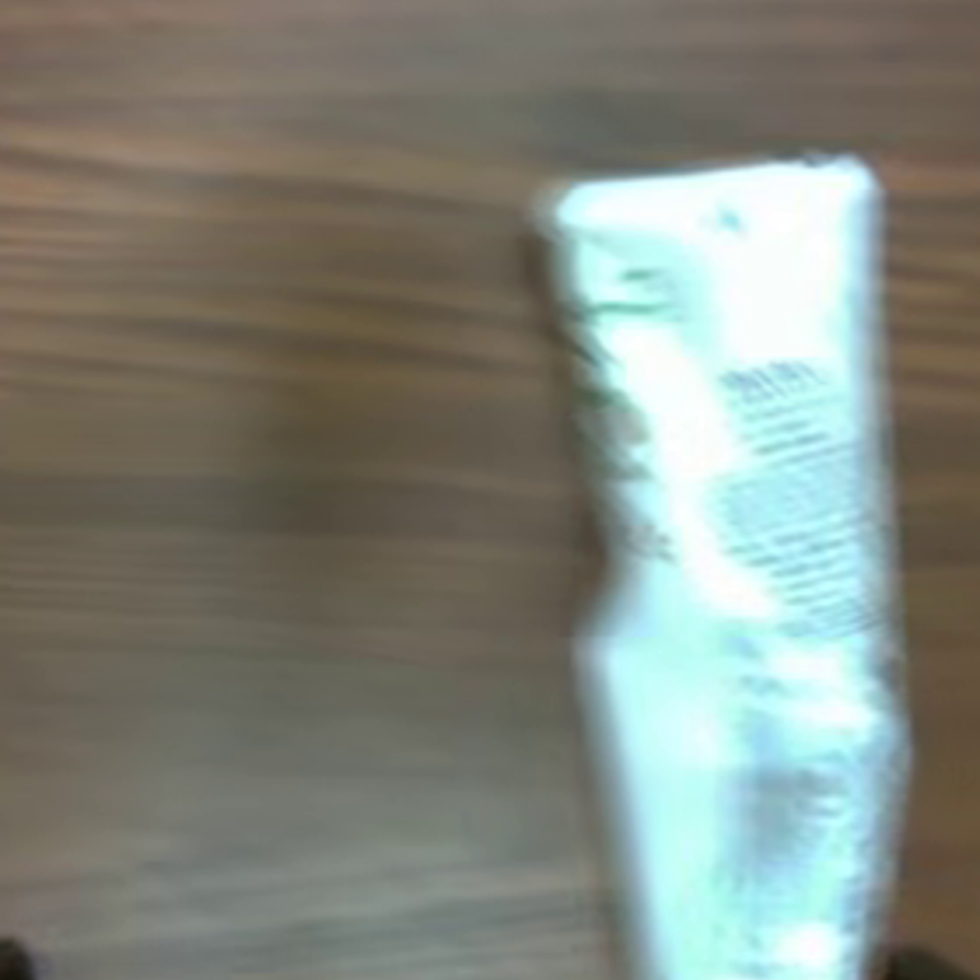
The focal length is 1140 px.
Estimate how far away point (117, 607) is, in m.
0.26
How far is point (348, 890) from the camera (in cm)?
28.7
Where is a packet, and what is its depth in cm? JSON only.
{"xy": [712, 260], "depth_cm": 23.4}
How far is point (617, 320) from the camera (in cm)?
24.0
